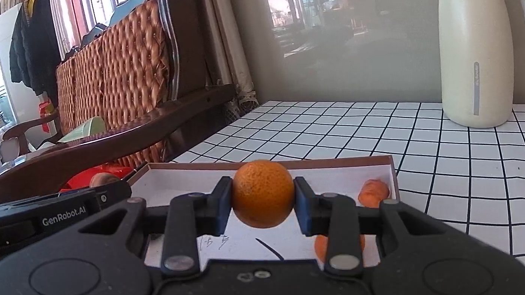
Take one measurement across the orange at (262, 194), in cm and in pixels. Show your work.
Actual span ≈ 3.3 cm
Edge pixels: (262, 160), (262, 228)
Span in the image = 228 − 160 = 68 px
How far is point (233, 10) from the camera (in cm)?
72.0
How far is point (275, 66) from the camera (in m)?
0.71
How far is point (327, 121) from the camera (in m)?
0.52
